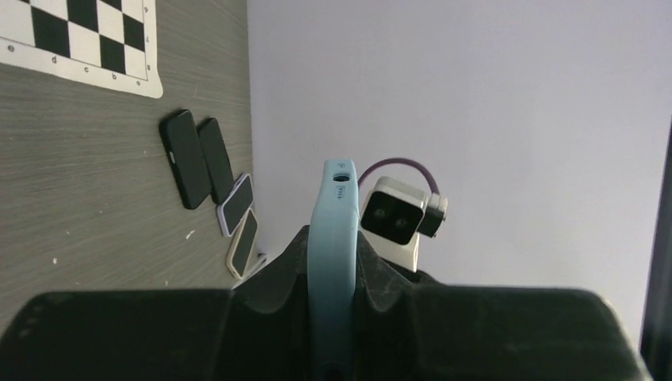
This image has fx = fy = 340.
The camera sees the surface at (114, 135) at a depth of 40 cm.
The camera sees the surface at (613, 73) at a depth of 72 cm.
The camera sees the surface at (317, 223) at a depth of 10 cm.
The camera sees the surface at (37, 223) at a depth of 32 cm.
The camera sees the surface at (134, 115) at a depth of 44 cm.
The camera sees the surface at (451, 282) at a depth of 85 cm.
